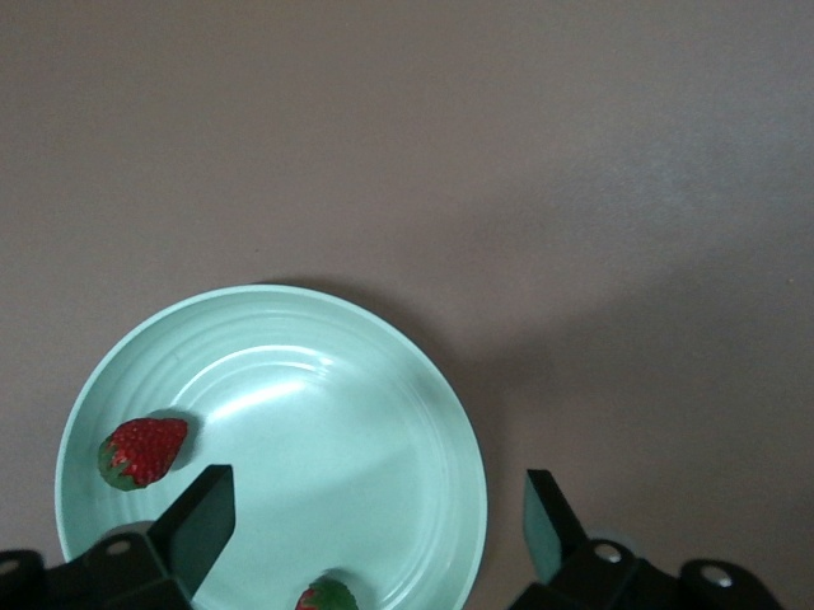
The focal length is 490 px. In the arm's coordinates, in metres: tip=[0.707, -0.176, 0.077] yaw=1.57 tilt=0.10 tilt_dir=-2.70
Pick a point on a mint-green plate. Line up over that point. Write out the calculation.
Mint-green plate: pixel (344, 432)
Spot straight below the gripper: (396, 440)
Offset right in the picture ~ -0.026 m
Offset up in the picture ~ 0.003 m
Picture right, in the arm's axes = (cos(yaw), sin(yaw)) = (cos(1.57), sin(1.57)) = (0.001, 1.000)
Picture up, in the arm's axes = (-sin(yaw), cos(yaw)) = (-1.000, 0.001)
Move = offset right * picture right + offset up * picture up = -0.026 * (0.001, 1.000) + 0.003 * (-1.000, 0.001) = (-0.003, -0.026) m
Target = tip + move = (0.707, -0.176) + (-0.003, -0.026) = (0.704, -0.202) m
Distance to move = sqrt((-0.003)**2 + (-0.026)**2) = 0.026 m
Already lined up (within 0.02 m)? 0.026 >= 0.02, so no
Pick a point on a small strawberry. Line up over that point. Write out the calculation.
Small strawberry: pixel (136, 454)
Spot straight below the gripper: (396, 440)
Offset right in the picture ~ -0.116 m
Offset up in the picture ~ 0.000 m
Picture right, in the arm's axes = (cos(yaw), sin(yaw)) = (cos(1.57), sin(1.57)) = (0.001, 1.000)
Picture up, in the arm's axes = (-sin(yaw), cos(yaw)) = (-1.000, 0.001)
Move = offset right * picture right + offset up * picture up = -0.116 * (0.001, 1.000) + 0.000 * (-1.000, 0.001) = (0.000, -0.116) m
Target = tip + move = (0.707, -0.176) + (0.000, -0.116) = (0.707, -0.292) m
Distance to move = sqrt(0.000**2 + (-0.116)**2) = 0.116 m
Already lined up (within 0.02 m)? 0.116 >= 0.02, so no
